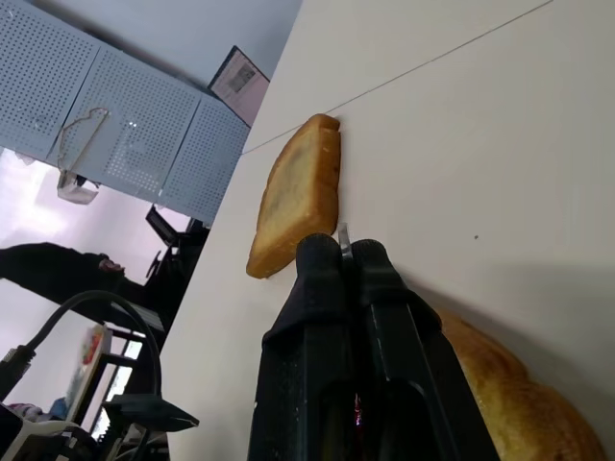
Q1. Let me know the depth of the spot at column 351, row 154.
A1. 0.293 m

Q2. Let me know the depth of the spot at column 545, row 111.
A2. 0.152 m

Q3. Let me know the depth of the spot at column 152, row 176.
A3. 1.456 m

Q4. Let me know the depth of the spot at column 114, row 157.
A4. 1.404 m

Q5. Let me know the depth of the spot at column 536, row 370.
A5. 0.117 m

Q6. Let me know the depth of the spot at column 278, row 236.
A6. 0.303 m

